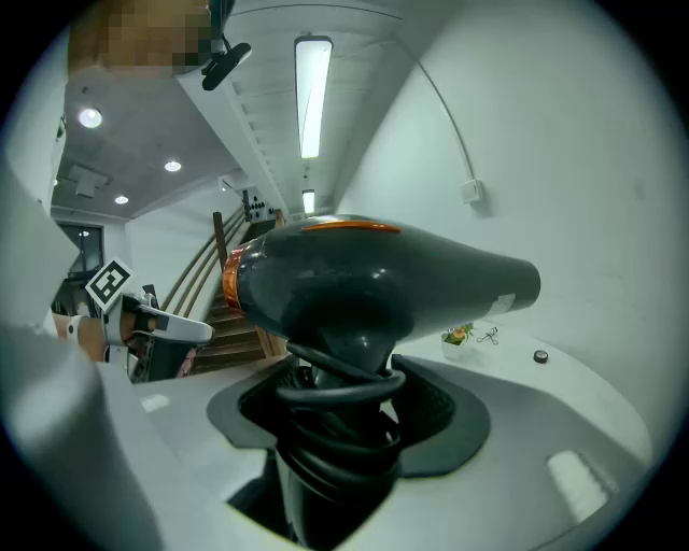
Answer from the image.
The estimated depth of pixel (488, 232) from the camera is 0.55 m.
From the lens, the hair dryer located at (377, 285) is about 0.08 m away.
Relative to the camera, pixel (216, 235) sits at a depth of 3.09 m.
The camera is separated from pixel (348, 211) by 2.74 m.
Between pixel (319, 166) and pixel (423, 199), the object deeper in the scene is pixel (319, 166).
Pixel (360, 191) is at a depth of 1.93 m.
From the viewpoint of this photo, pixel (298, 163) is 2.09 m away.
